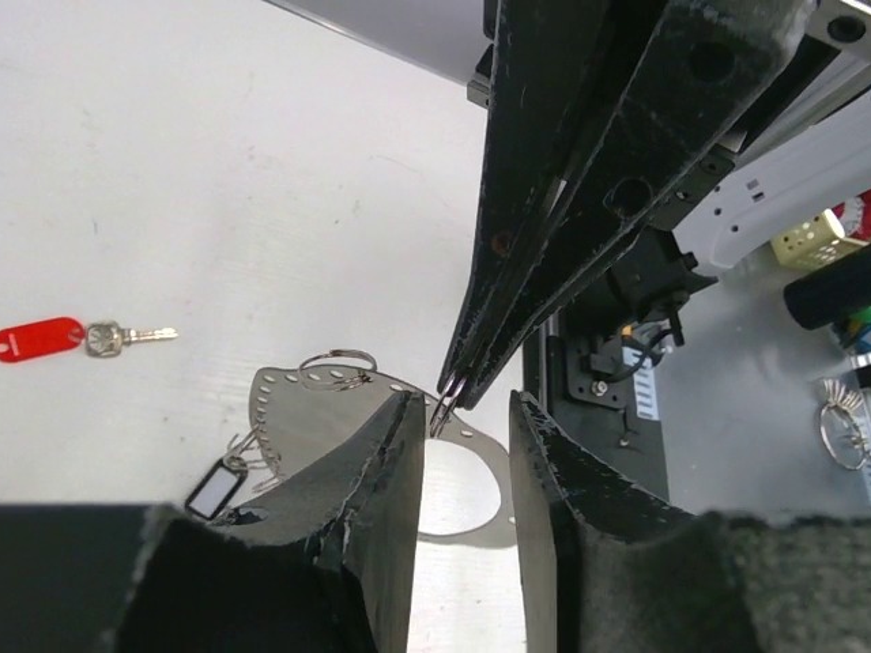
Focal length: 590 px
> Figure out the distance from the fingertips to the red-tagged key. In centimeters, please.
approx 34.1 cm
